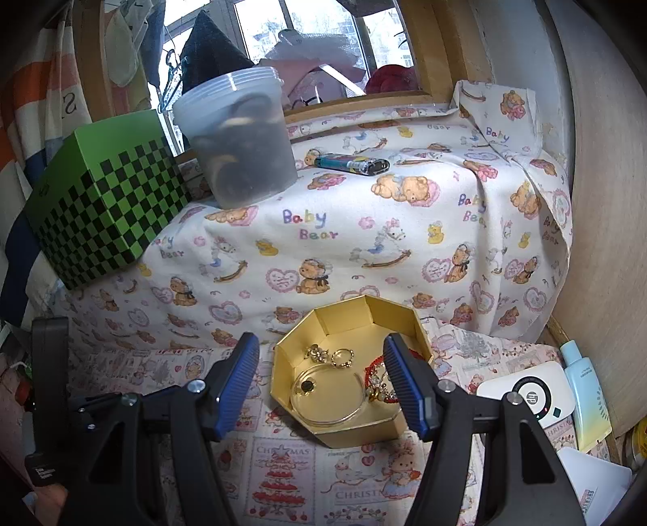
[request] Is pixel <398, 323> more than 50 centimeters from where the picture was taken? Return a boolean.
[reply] False
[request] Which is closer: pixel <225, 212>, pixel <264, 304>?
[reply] Pixel <225, 212>
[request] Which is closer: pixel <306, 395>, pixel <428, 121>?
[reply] Pixel <306, 395>
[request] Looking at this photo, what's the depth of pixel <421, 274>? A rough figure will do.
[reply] 20 centimeters
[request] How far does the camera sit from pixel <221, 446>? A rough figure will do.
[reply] 16 centimeters
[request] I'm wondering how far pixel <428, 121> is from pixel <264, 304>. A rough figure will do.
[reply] 26 centimeters
